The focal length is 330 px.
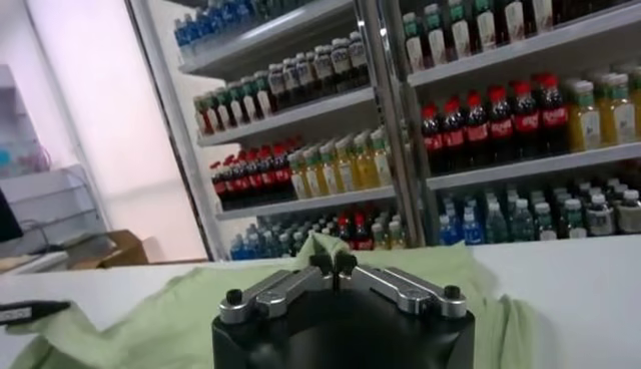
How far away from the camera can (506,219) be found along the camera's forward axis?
43.92 inches

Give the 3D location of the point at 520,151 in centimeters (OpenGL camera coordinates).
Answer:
(62.7, 11.6, -105.3)

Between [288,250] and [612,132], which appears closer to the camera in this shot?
[612,132]

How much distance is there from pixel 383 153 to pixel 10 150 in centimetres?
332.0

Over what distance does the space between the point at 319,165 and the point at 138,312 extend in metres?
0.912

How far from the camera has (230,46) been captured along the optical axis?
4.676ft

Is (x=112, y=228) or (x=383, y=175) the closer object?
(x=383, y=175)

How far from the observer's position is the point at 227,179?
1.524 m

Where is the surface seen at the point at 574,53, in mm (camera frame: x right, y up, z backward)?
(886, 476, -1165)

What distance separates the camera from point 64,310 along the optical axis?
0.410m

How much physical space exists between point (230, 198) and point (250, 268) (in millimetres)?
1015

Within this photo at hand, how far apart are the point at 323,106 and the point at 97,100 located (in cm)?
228.3

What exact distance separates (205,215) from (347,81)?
5.244 feet

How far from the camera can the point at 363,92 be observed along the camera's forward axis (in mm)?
1168

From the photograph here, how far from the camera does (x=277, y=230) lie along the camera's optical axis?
5.078ft

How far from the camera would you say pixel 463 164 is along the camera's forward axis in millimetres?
1128

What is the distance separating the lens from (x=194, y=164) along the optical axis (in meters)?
2.353

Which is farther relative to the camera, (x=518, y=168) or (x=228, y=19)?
(x=228, y=19)

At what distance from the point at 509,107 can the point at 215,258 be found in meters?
2.137

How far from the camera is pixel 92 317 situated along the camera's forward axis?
58.2 centimetres

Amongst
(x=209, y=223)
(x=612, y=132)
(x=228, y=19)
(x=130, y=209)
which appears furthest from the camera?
(x=130, y=209)

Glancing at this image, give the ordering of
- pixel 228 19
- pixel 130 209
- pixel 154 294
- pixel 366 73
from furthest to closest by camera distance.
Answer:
1. pixel 130 209
2. pixel 228 19
3. pixel 366 73
4. pixel 154 294

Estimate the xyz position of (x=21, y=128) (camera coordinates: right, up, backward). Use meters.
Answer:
(-2.677, 0.526, -2.915)
